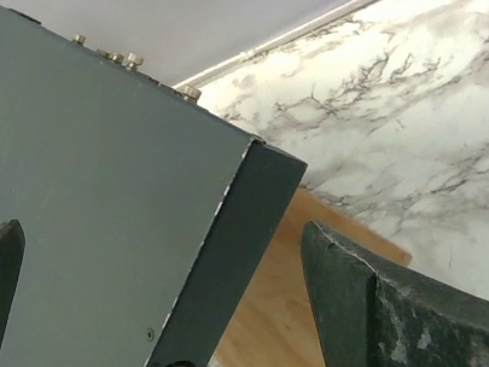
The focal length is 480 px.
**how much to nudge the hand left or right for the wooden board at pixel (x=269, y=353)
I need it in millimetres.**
Right 103 millimetres.

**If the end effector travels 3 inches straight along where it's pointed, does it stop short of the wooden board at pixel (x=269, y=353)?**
Yes.

